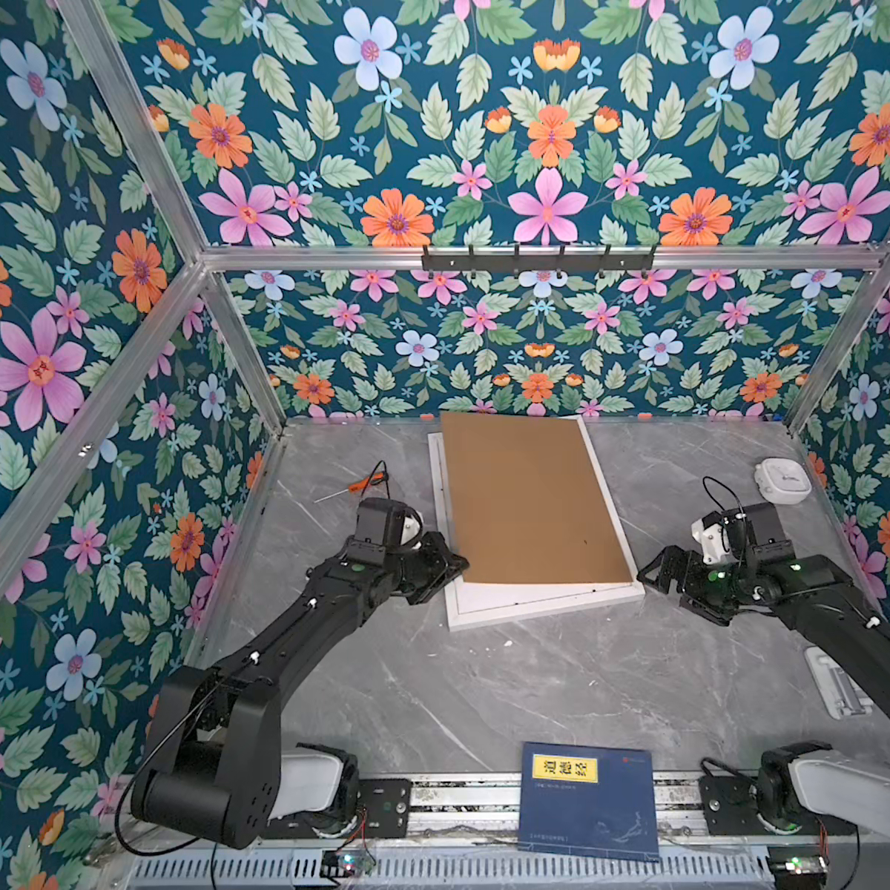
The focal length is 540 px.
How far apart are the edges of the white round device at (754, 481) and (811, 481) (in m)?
0.116
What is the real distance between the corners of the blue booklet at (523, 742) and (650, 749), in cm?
18.4
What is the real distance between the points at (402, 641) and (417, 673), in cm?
5.9
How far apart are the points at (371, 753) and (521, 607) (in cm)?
31.5
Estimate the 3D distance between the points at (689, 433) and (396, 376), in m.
0.657
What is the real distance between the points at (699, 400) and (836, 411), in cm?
27.1
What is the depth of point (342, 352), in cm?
112.0
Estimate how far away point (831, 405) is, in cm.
114.0
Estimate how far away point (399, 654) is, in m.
0.897
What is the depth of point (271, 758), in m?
0.445
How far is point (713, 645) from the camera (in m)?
0.904
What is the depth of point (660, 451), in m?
1.174
